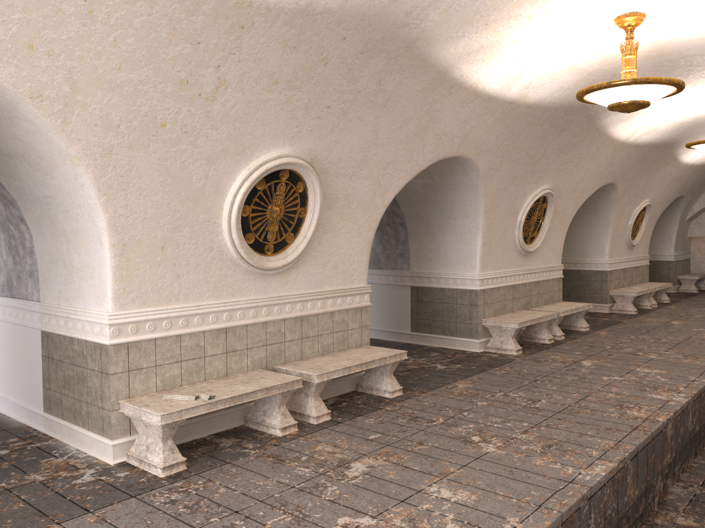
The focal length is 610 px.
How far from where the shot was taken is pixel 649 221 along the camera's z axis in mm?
15915

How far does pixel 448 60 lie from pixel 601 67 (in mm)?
2575

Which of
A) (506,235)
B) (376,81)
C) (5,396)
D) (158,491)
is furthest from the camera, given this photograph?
(506,235)

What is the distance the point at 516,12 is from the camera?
18.8 feet

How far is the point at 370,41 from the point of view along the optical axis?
17.6 ft

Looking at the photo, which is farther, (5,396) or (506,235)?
(506,235)

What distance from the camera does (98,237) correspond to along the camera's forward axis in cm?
486

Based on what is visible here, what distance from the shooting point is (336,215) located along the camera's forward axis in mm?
6726

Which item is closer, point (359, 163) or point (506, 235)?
point (359, 163)

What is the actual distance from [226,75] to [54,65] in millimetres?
1300

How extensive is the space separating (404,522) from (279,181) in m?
3.32

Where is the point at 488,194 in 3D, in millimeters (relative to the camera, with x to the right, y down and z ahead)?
(2017, -1026, 9057)

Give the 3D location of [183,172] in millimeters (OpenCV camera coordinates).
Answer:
(-1411, -762, 5098)

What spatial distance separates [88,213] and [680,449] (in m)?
6.25

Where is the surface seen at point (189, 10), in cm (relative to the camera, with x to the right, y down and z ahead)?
(-112, -175, 420)

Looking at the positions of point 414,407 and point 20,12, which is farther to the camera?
point 414,407

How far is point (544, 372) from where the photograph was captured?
803 centimetres

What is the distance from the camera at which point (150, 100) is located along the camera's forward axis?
179 inches

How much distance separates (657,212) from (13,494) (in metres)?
16.0

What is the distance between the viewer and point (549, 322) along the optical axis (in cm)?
1021

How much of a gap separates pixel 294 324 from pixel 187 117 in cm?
251

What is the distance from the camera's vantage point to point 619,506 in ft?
16.2

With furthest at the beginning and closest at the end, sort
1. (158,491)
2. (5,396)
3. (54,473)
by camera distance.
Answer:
(5,396) → (54,473) → (158,491)
